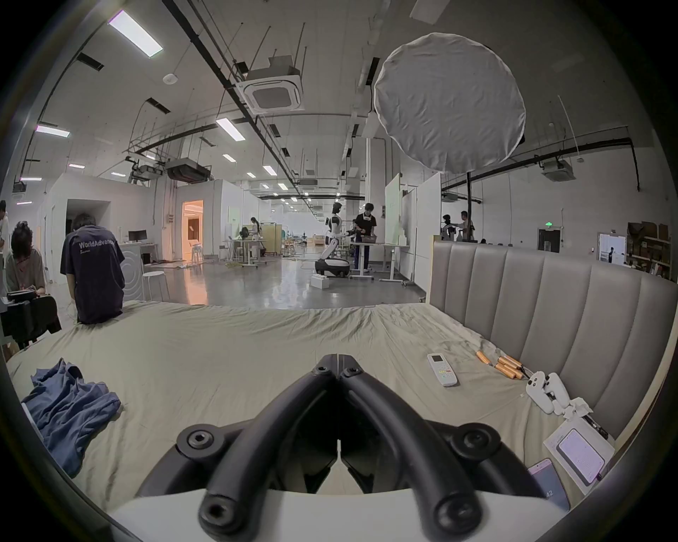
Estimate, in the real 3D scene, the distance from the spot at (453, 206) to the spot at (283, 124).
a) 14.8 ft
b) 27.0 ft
b
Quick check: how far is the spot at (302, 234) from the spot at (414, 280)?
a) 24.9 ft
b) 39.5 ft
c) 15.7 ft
c
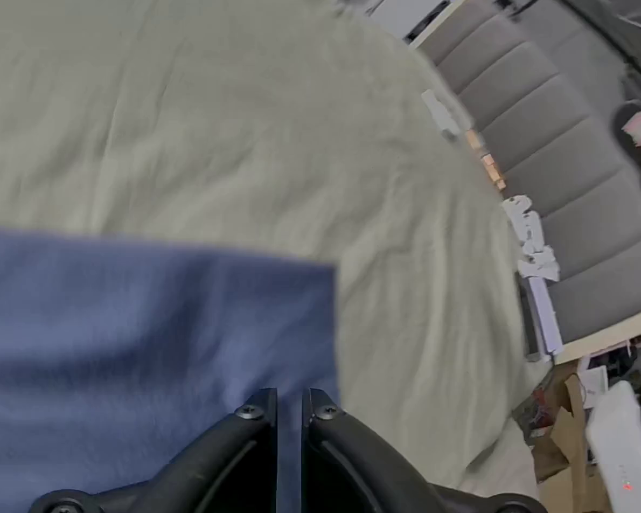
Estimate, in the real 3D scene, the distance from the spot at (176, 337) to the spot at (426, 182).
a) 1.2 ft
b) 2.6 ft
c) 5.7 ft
a
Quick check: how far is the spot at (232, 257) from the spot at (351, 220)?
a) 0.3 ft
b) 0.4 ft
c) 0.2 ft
b
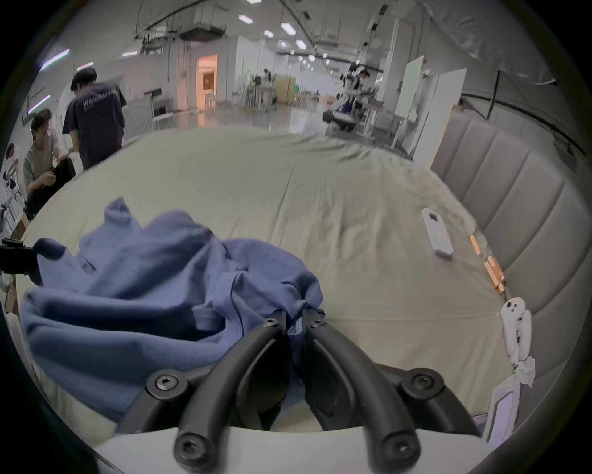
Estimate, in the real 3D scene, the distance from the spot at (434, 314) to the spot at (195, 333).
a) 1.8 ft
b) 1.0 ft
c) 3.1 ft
b
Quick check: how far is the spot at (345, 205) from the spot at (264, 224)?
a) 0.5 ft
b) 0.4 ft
a
